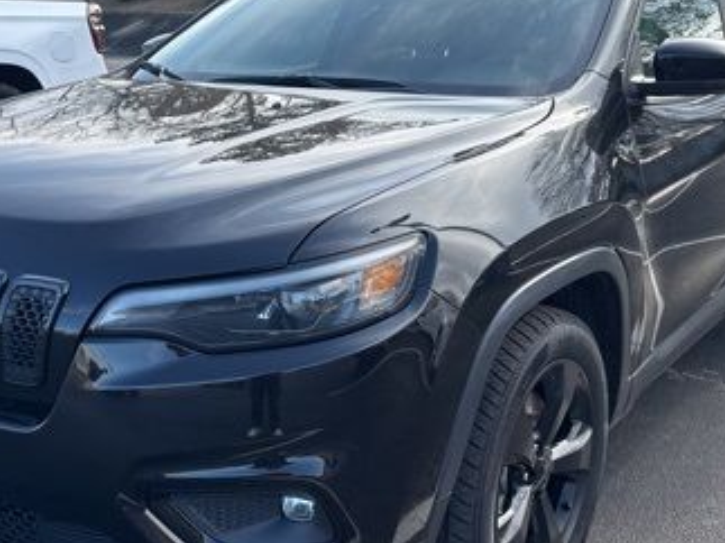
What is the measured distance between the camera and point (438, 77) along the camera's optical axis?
3041 mm

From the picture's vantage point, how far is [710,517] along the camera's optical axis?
130 inches

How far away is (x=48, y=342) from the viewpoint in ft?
6.40

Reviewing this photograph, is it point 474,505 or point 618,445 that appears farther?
point 618,445

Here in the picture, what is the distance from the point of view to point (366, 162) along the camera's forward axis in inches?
88.6

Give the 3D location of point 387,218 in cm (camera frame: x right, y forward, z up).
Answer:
(5, 207, 10)

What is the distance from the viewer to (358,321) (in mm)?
1964

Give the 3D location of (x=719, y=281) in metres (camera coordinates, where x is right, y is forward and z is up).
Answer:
(1.22, 3.68, -0.03)

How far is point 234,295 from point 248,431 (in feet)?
0.82

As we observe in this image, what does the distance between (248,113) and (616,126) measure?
99 cm

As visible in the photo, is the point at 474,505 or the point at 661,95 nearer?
the point at 474,505

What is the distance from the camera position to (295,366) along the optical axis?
6.24 ft

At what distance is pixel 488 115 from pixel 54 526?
1400 millimetres

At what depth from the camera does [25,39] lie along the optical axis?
757 centimetres

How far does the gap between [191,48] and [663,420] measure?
2205 mm

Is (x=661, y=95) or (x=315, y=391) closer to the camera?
(x=315, y=391)

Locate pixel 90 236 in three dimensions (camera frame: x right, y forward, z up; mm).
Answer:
(-516, 1976, 66)

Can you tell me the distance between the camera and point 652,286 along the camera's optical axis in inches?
120

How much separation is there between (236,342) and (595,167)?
1.22 meters

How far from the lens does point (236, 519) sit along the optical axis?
1994 mm

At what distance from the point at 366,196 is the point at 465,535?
0.77 m

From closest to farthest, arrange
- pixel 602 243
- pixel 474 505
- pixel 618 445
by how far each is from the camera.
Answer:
pixel 474 505 → pixel 602 243 → pixel 618 445

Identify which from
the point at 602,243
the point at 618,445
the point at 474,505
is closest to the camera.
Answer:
the point at 474,505
